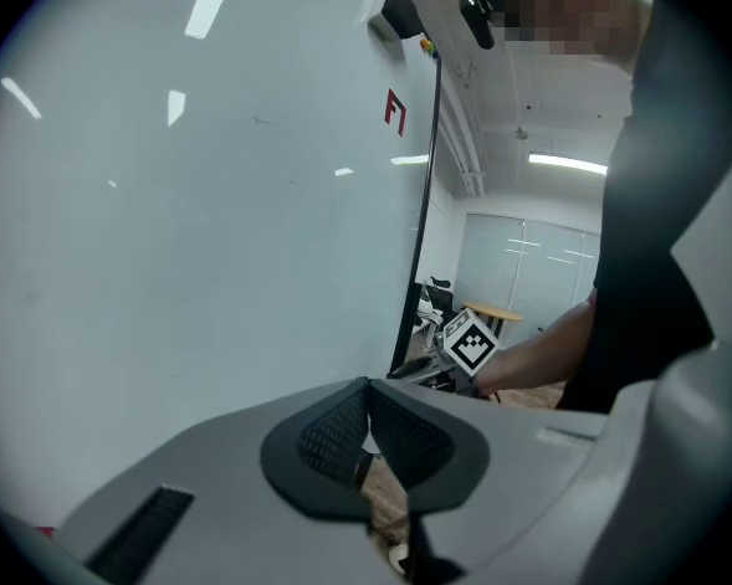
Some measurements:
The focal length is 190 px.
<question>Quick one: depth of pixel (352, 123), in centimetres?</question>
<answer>About 15.0 cm from the camera.</answer>
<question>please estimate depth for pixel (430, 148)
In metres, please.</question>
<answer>It's about 0.296 m away.</answer>
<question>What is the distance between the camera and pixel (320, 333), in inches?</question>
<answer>Around 7.6 in.</answer>
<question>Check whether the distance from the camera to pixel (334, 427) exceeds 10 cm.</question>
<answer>No.</answer>
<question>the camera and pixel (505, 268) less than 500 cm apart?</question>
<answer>Yes.</answer>
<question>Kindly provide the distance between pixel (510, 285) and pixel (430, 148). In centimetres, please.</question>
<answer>About 352.4 cm apart.</answer>
